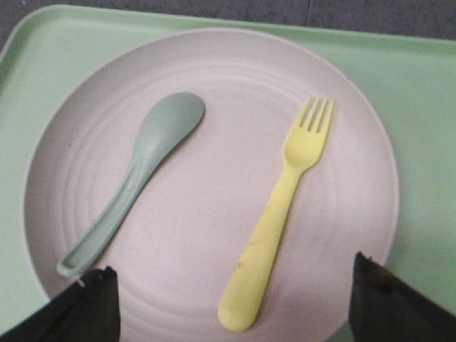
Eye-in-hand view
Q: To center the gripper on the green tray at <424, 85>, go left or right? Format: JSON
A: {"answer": "right"}
